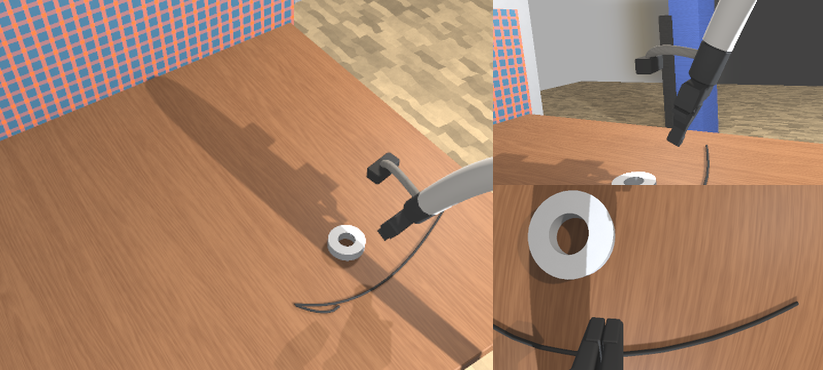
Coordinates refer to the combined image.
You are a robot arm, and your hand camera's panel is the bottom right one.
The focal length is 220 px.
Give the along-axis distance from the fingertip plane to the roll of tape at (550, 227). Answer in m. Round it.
0.07 m
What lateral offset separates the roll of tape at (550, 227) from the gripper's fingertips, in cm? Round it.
left 5 cm
